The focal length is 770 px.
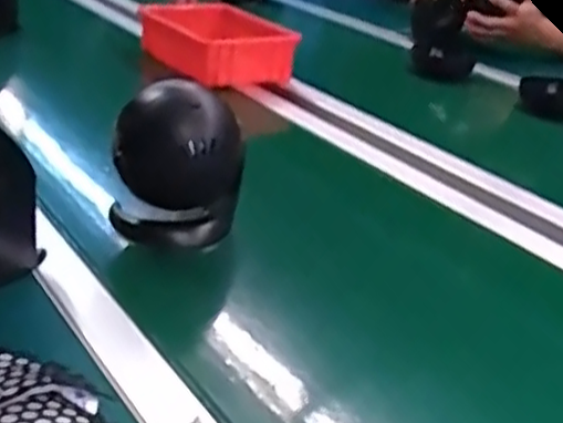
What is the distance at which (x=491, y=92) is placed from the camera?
5.020 feet

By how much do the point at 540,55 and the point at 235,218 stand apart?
3.508 ft

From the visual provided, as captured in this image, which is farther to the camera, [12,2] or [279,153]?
[12,2]

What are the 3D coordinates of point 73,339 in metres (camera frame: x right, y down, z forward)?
(-0.153, 0.094, 0.561)

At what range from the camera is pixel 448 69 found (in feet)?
4.718

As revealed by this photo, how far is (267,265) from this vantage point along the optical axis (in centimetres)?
69.7

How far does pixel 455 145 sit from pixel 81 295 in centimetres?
113.3

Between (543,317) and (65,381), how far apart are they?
783 mm

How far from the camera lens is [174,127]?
660mm

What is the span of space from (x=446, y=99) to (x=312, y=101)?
0.528 meters

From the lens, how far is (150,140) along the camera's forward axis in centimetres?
66.2

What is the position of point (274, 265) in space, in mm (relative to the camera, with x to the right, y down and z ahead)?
(-6, 49, 699)

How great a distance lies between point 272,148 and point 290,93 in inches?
5.36

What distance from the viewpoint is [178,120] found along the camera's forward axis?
661 millimetres

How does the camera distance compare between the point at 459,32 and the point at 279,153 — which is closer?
the point at 279,153

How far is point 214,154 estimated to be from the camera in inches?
26.23

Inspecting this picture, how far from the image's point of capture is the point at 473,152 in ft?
5.367

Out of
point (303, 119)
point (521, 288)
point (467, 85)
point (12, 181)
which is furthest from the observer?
point (467, 85)

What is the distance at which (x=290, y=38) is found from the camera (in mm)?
1194

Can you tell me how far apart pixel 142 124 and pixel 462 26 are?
1.065 meters

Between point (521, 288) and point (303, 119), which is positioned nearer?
point (521, 288)

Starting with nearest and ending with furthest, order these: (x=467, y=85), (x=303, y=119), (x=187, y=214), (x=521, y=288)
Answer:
(x=187, y=214) < (x=521, y=288) < (x=303, y=119) < (x=467, y=85)

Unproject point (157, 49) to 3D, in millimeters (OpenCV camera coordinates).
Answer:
(-198, -259, 1222)
